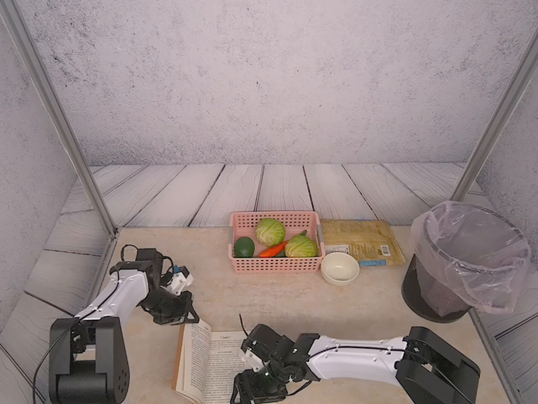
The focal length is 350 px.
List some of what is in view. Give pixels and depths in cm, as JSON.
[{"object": "pink plastic perforated basket", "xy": [241, 224], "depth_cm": 121.0}, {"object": "dark green avocado", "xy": [244, 247], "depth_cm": 112.5}, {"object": "yellow noodle packet", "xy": [374, 243], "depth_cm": 116.3}, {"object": "cream ceramic bowl", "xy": [338, 268], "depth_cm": 108.2}, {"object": "orange carrot", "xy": [270, 252], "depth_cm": 114.1}, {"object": "black bin with pink bag", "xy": [467, 256], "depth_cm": 93.6}]
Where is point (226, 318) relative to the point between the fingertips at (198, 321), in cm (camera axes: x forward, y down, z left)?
10.5, 1.1, -6.4
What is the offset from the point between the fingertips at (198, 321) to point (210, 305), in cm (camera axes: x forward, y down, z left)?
13.4, -2.3, -1.3
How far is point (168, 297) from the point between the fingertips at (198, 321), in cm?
13.8
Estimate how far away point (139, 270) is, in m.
0.677
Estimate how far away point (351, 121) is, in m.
0.974
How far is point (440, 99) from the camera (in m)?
0.928
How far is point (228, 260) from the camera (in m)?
1.058
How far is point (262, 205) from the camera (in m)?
1.201
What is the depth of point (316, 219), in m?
1.159
